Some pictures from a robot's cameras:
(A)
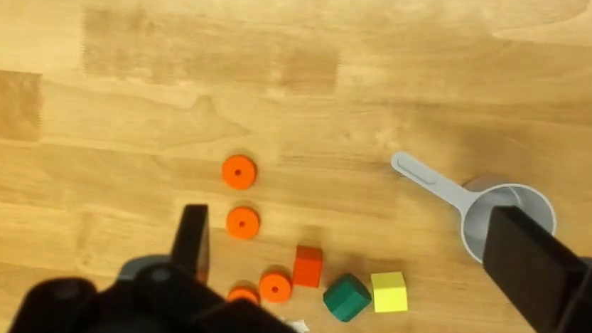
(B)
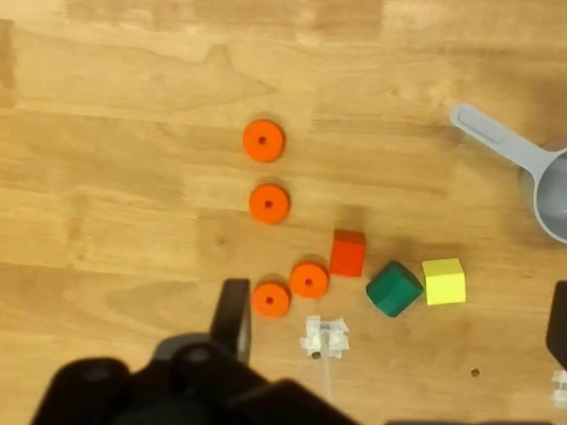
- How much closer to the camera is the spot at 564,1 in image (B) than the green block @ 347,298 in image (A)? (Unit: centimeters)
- 10.2 centimetres
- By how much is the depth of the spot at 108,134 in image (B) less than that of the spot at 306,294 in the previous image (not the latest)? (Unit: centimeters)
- 8.2 centimetres
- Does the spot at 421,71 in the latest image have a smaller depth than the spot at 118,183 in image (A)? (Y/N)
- Y
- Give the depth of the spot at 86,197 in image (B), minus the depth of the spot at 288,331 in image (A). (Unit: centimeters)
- 44.8 centimetres
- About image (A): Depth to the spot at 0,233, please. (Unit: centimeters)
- approximately 59.0 centimetres
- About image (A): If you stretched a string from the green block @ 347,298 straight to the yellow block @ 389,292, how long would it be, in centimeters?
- approximately 4.6 centimetres
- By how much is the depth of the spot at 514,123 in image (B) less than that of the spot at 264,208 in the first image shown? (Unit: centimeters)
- 9.1 centimetres
